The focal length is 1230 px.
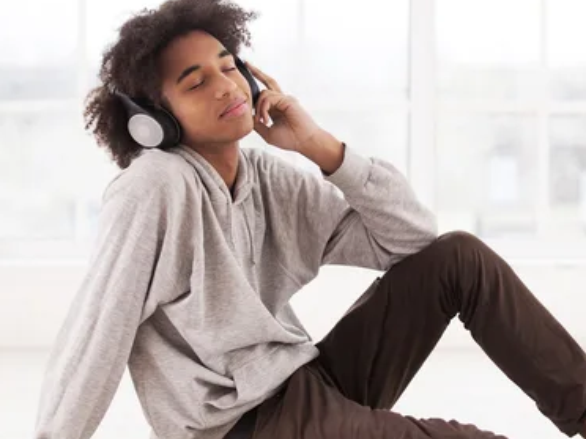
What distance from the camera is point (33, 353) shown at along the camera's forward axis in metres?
4.53

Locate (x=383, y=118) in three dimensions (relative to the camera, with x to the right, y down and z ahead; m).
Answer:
(0.36, -0.40, 4.83)

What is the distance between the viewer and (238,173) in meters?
2.24

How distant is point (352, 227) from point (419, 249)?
5.7 inches

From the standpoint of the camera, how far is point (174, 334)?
214 cm

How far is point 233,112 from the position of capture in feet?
7.05

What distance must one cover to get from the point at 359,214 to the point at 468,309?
0.90ft

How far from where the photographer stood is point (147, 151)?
2.16 metres

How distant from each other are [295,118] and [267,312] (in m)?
0.36

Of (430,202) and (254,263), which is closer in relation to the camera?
(254,263)

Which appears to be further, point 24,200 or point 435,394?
point 24,200

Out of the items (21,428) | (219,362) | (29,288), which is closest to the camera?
(219,362)

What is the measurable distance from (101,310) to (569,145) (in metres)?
3.23

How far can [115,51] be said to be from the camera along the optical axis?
2.19 m

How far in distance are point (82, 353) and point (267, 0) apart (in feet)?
9.76

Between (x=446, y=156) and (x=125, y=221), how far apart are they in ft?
10.0

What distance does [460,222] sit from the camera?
5.07 m

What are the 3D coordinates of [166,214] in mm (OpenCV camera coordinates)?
(-211, -8, 2072)

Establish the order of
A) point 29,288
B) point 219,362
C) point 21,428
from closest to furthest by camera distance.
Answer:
point 219,362 → point 21,428 → point 29,288

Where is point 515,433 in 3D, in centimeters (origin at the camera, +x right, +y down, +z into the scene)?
(53, 51, 289)

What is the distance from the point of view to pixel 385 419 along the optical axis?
202cm

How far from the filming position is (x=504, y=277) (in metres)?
2.17

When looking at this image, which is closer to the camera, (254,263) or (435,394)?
(254,263)
